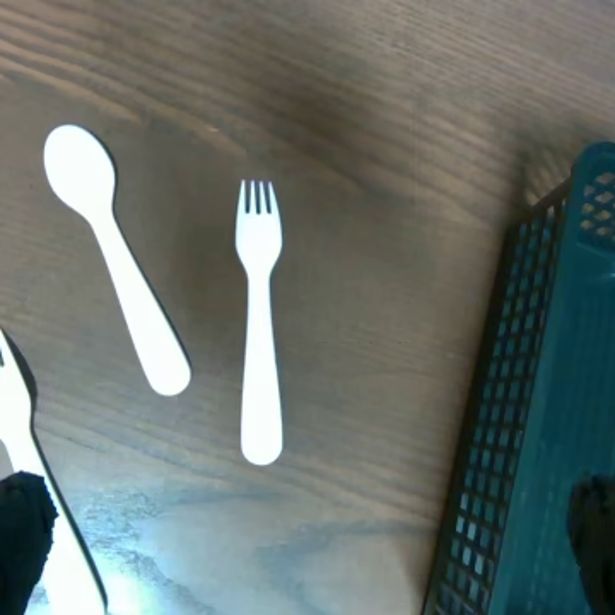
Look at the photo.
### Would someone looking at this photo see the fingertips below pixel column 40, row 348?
yes

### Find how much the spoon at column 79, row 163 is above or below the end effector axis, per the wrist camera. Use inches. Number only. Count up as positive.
+0.4

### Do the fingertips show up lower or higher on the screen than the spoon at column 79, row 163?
lower

